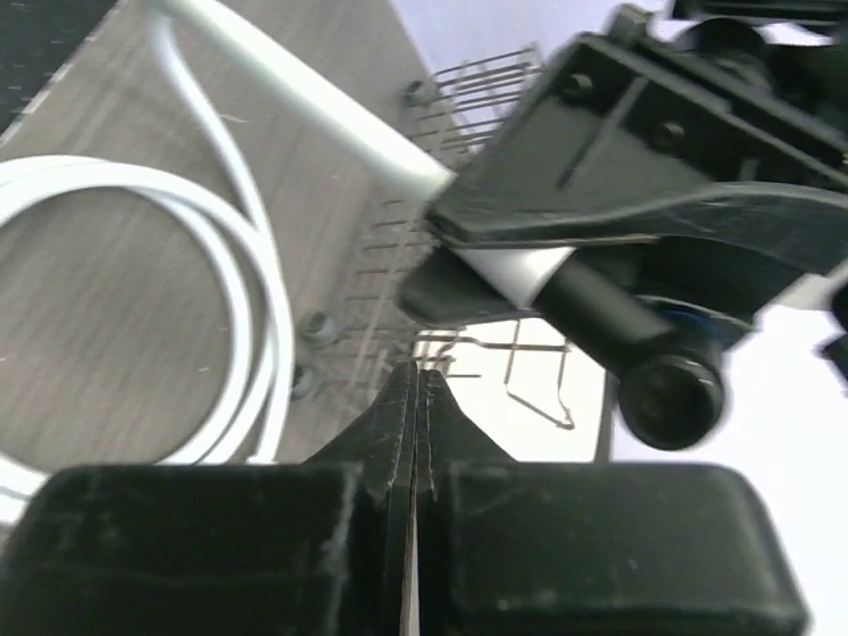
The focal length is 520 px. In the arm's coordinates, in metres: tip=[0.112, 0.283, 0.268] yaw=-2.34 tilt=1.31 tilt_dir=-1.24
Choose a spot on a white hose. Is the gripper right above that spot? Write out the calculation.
White hose: at (33, 179)
Going straight down, the gripper lands at: (17, 385)
Gap right in the image ≈ -0.012 m, after correcting for the viewing angle (in raw pixels, the point is right of the landing spot)
Gap up in the image ≈ 0.109 m
Image right, in the arm's axes = (cos(yaw), sin(yaw)) = (cos(-2.34), sin(-2.34)) = (-0.696, -0.718)
Image up, in the arm's axes = (-sin(yaw), cos(yaw)) = (0.718, -0.696)
Move = gap right × image right + gap up × image up = -0.012 × (-0.696, -0.718) + 0.109 × (0.718, -0.696) = (0.087, -0.067) m
Goal = tip + move = (0.112, 0.283) + (0.087, -0.067) = (0.199, 0.216) m
Length of the move = √(0.087² + (-0.067)²) = 0.110 m
Lined up (within 0.02 m)? 0.110 ≥ 0.02, so no
